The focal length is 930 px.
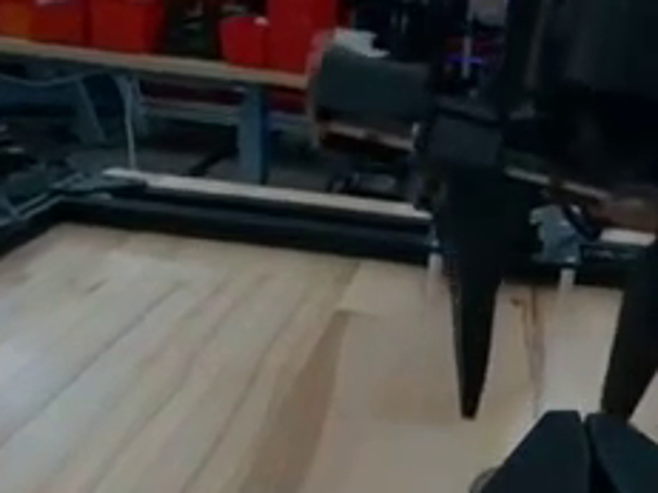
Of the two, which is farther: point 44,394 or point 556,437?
point 44,394

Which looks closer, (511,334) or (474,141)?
(474,141)

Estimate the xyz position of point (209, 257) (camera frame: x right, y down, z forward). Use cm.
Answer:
(-9.1, 1.0, 77.1)

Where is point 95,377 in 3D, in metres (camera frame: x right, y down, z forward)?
(-0.131, 0.076, 0.562)

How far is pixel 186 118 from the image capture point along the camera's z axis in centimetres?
552.1

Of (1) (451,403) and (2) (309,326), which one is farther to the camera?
(2) (309,326)

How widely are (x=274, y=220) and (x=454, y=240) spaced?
55.9 centimetres

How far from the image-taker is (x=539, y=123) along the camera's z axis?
10.33 inches

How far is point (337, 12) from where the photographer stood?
2.68m

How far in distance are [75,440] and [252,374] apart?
116mm

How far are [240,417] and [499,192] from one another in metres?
0.29

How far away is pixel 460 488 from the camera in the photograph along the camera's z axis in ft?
1.50

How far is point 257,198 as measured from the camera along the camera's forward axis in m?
0.90

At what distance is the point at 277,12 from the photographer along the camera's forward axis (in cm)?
245.1

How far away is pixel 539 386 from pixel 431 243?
0.782 ft

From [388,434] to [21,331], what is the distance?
0.830ft

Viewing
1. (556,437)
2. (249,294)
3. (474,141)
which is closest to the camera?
(556,437)

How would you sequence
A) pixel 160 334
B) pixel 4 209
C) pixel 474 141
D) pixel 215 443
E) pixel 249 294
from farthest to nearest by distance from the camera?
1. pixel 4 209
2. pixel 249 294
3. pixel 160 334
4. pixel 215 443
5. pixel 474 141

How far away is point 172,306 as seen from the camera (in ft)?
2.21

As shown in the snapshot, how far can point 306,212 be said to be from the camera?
865mm

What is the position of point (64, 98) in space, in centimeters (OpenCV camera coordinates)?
(-103.8, -59.0, 403.6)

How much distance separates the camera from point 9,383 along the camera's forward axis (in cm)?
55.1

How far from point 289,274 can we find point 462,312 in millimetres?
469
